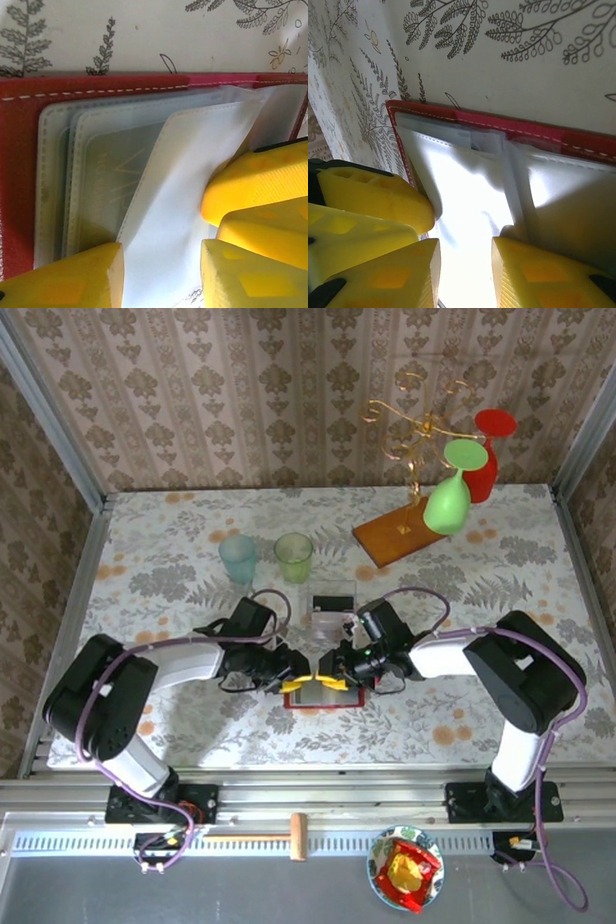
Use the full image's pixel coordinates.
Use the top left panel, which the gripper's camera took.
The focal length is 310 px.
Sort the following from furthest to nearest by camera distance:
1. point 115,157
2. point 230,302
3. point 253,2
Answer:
point 253,2 → point 115,157 → point 230,302

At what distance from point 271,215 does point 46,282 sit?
2.58 inches

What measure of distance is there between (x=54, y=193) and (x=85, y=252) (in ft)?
0.07

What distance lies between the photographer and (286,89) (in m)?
0.14

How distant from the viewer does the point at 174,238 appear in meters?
0.12

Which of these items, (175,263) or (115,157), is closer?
(115,157)

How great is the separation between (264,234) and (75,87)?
6.6cm

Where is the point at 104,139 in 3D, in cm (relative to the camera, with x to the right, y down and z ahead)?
(-1.2, -0.4, 7.5)

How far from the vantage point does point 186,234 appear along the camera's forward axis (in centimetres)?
13.0

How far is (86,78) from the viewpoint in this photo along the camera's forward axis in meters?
0.07

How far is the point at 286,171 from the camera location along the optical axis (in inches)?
4.79

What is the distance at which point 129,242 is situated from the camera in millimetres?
103

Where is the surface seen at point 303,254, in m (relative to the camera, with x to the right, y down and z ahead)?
(0.041, 0.027, 0.084)

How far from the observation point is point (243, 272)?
2.80 inches

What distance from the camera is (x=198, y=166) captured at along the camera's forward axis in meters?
0.11

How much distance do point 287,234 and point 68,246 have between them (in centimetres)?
6.0

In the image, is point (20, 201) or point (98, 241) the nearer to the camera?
point (20, 201)

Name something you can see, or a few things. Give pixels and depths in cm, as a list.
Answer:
- white panel (177,190): 10.9 cm
- card (106,182): 8.2 cm
